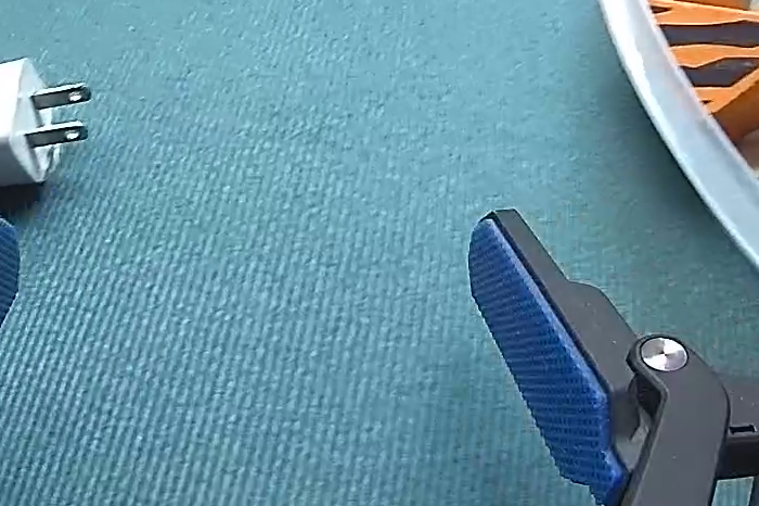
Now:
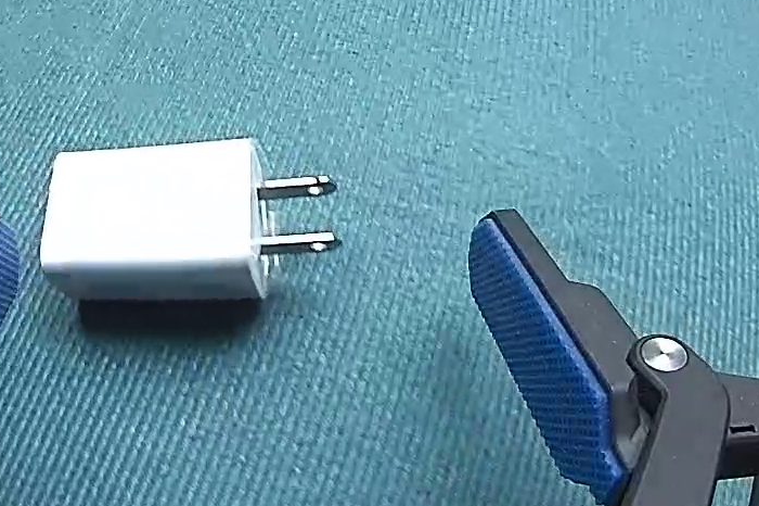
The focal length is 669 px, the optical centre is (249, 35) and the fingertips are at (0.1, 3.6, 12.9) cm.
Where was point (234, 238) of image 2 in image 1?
[3, 127]
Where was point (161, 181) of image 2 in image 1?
out of view
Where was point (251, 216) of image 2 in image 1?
[22, 114]
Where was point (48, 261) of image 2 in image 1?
out of view
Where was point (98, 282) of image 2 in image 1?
out of view
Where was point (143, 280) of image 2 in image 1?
out of view
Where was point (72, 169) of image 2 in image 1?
out of view
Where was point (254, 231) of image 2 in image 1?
[23, 125]
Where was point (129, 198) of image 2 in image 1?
out of view
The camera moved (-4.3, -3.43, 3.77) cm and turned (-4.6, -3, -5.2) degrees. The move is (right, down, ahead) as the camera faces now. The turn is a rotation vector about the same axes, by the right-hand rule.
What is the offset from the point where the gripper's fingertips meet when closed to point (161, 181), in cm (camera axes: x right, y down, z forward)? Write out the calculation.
In image 1: out of view, so can't triangulate
Estimated depth ~ 12.9 cm
Right of the camera = (x - centre x) * depth / focal length = (161 - 249) * 12.9 / 669 = -1.7 cm
Down from the camera = (y - centre y) * depth / focal length = (181 - 35) * 12.9 / 669 = 2.8 cm
Offset = (right, down, depth) - fingertips = (-1.7, 2.8, 12.9) - (0.1, 3.6, 12.9) = (-1.8, -0.8, 0.0) cm
Would closing now pinch that exact spot? yes
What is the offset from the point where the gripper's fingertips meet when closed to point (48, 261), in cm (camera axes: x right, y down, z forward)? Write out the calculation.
In image 1: out of view, so can't triangulate
Estimated depth ~ 12.2 cm
Right of the camera ~ -4.0 cm
Down from the camera ~ 4.4 cm
Offset = (right, down, depth) - fingertips = (-4.0, 4.4, 12.2) - (0.1, 3.6, 12.9) = (-4.1, 0.8, -0.7) cm
Would closing now pinch that exact spot? maybe
